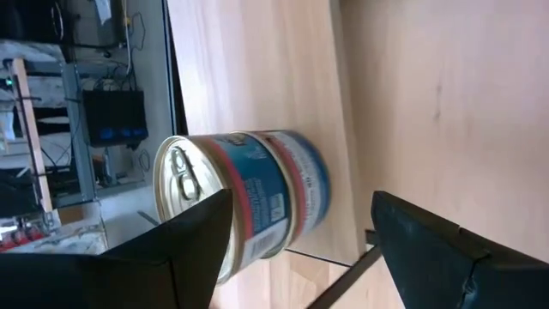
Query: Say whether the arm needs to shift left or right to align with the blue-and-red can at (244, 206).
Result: Left
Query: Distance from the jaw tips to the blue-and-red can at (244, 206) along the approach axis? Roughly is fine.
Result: ~2 centimeters
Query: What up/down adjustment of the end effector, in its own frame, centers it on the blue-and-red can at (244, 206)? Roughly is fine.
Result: Down by 1 centimeter
